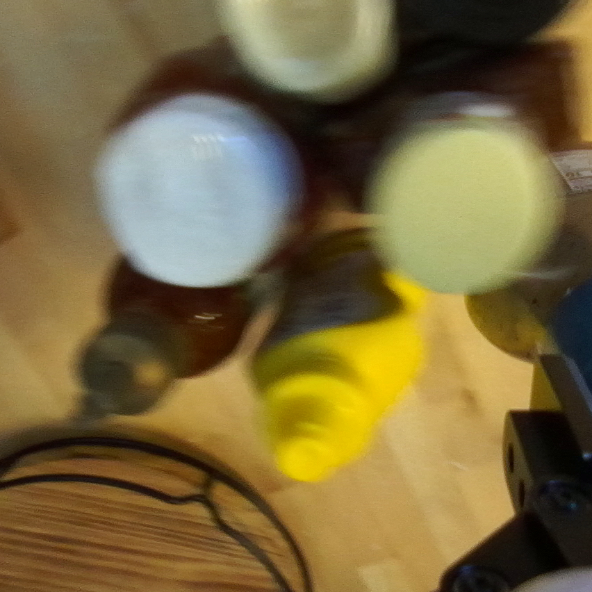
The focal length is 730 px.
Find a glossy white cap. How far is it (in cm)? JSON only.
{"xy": [197, 174], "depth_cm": 19.9}
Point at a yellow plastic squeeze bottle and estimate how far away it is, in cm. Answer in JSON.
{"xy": [336, 362], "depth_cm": 25.6}
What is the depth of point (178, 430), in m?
0.426
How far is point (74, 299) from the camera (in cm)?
38.9
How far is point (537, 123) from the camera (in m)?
0.208
